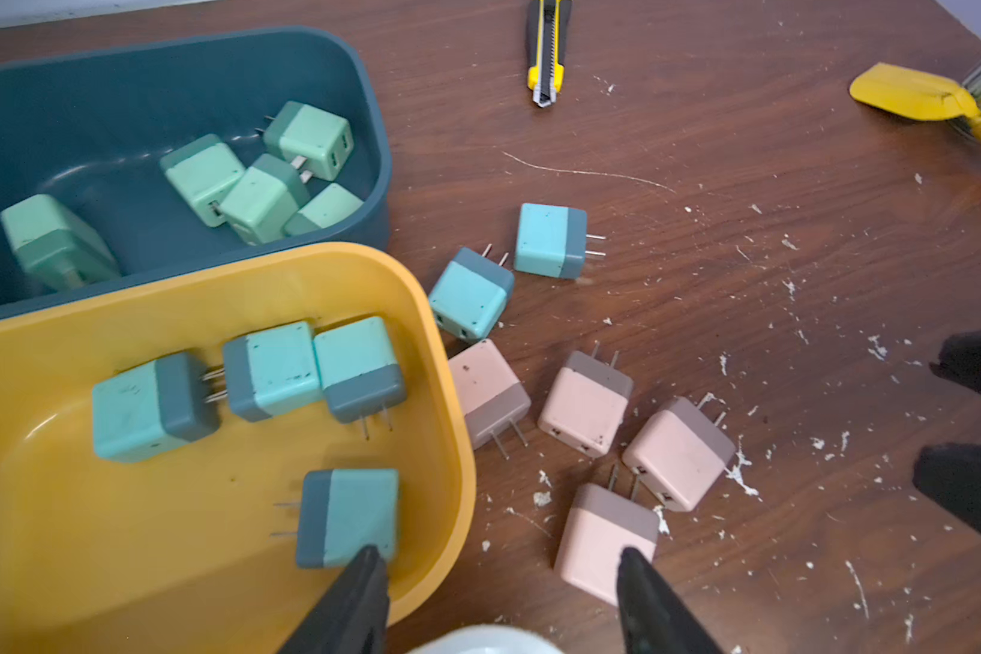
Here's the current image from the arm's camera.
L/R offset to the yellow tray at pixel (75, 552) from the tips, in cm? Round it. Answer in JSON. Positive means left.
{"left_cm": 21}
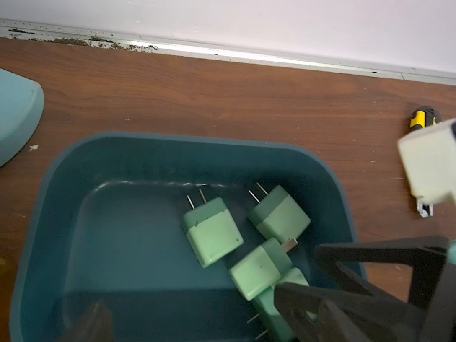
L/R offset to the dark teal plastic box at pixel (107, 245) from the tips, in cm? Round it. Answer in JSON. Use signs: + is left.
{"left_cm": 9}
